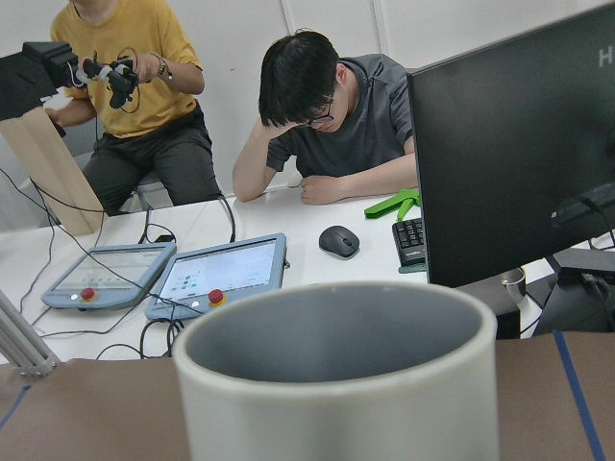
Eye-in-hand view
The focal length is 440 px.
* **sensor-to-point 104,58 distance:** 162 centimeters.
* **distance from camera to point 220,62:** 233 centimeters.
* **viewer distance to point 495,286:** 69 centimeters.
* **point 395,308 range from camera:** 15 centimeters.
